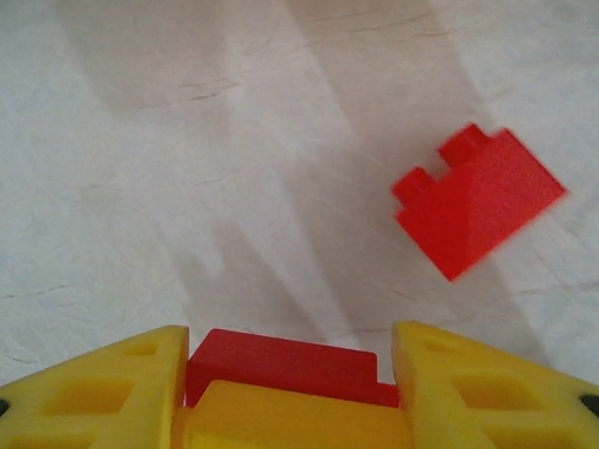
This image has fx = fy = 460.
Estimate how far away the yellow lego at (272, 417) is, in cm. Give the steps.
Real size ≈ 3.5 cm
Endpoints: (184, 417), (404, 417)
Apparent size = 404 − 184 = 220 px
Distance from the camera = focal length × real size ÷ apparent size = 460 × 3.5 ÷ 220 = 7.3 cm
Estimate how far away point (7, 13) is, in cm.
16.5
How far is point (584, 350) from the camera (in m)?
0.124
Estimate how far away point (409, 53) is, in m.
0.134
